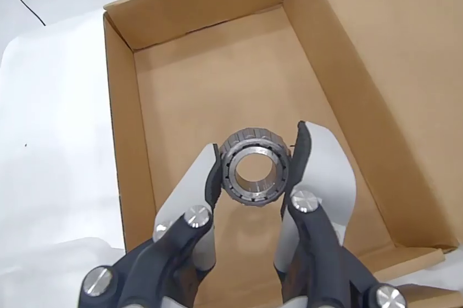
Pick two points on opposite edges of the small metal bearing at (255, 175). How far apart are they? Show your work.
Real size ~ 3.9 cm
Endpoints: (255, 127), (255, 205)
Size in the image = 205 - 127 = 78 px
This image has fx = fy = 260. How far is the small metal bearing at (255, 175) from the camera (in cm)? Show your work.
Distance from the camera = focal length * real size / size in the image = 260 * 3.9 / 78 = 13.0 cm
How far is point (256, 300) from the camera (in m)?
0.191
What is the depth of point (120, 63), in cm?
28.0
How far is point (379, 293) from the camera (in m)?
0.068
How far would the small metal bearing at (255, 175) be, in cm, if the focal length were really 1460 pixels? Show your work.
Distance from the camera = focal length * real size / size in the image = 1460 * 3.9 / 78 = 73.0 cm
